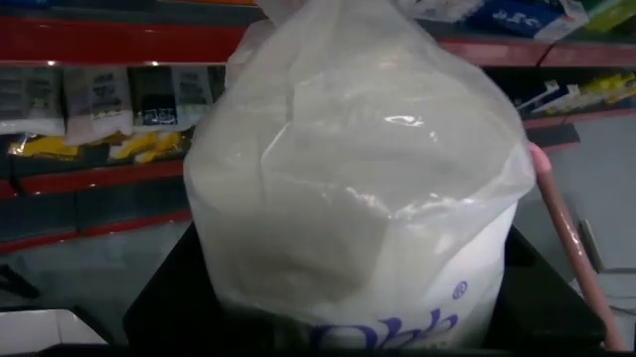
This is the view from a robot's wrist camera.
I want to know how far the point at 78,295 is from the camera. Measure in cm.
101.0 cm
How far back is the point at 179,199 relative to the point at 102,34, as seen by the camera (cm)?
75.0 cm
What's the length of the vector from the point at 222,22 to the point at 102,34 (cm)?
10.5 cm
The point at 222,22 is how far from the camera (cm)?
32.4 cm
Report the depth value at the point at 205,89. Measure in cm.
64.9 cm
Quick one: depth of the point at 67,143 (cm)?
60.2 cm
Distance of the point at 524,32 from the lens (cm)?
51.3 cm
